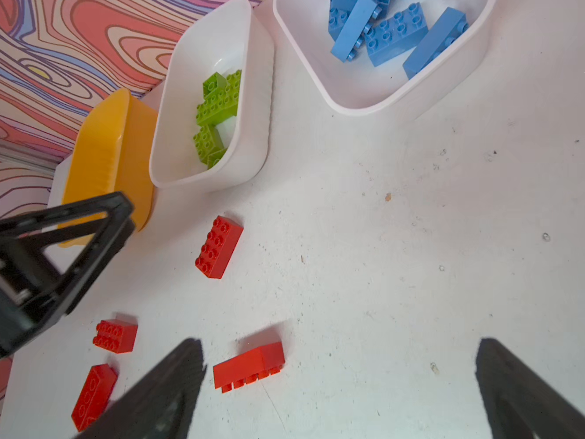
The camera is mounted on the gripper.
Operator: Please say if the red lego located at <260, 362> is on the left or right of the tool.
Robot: I'm going with left.
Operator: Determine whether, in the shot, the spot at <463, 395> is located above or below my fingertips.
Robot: The spot at <463, 395> appears below the fingertips in the shot.
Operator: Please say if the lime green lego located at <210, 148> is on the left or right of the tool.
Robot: I'm going with left.
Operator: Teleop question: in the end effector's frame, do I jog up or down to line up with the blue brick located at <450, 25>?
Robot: To aim directly at the blue brick located at <450, 25>, the end effector must shift, in its own frame, up.
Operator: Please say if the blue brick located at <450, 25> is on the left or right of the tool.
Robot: I'm going with right.
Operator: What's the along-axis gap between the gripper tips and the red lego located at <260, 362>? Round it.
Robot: 11 cm in the pointing direction.
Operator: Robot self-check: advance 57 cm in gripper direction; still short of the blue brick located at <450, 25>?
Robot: no
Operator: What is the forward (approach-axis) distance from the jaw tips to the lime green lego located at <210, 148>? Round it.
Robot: Approximately 33 cm.
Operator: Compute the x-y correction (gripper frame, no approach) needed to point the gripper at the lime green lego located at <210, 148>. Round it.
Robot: The gripper should go 17 cm to the left and 5 cm down.
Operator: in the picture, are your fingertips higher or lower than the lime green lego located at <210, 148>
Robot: In the picture, the fingertips appear lower than the lime green lego located at <210, 148>.
